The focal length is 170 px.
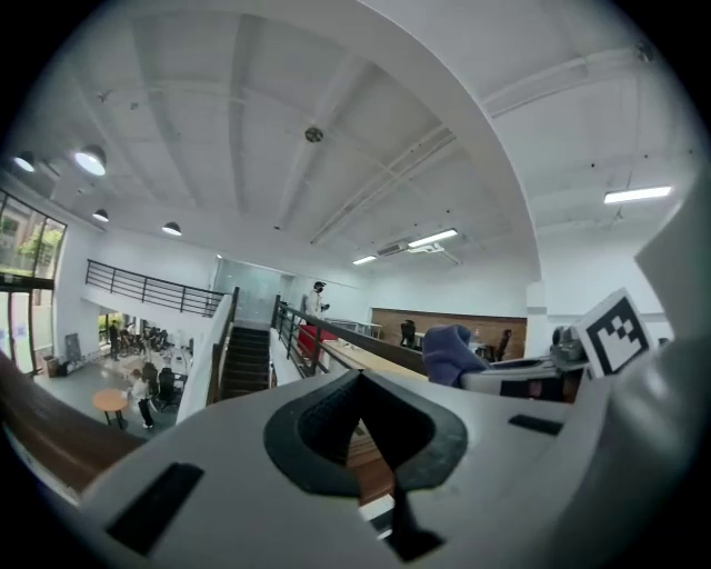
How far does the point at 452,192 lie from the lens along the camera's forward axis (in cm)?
261.1

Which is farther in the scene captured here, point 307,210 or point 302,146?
point 307,210

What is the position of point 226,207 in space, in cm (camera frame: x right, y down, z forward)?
(-435.6, -259.9, 434.2)

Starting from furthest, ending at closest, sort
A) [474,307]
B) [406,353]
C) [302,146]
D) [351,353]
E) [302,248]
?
[302,248]
[474,307]
[302,146]
[351,353]
[406,353]

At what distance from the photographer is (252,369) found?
3.820 m

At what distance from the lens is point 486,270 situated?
11.771 feet

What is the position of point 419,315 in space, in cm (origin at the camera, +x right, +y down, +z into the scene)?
(189.1, 90.1, 509.0)

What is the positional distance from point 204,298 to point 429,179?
693.1 centimetres

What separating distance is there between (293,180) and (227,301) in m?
3.643

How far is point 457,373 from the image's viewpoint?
17.0 centimetres

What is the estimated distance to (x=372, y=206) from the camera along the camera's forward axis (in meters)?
3.561

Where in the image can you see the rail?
[43,435]

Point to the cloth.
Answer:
(444, 353)

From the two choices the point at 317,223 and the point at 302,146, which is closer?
the point at 302,146

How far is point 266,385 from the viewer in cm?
363.2

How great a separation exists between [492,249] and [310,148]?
449.9cm

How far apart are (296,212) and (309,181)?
4.980ft

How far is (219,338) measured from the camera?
10.847 ft

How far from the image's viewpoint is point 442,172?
2262 millimetres
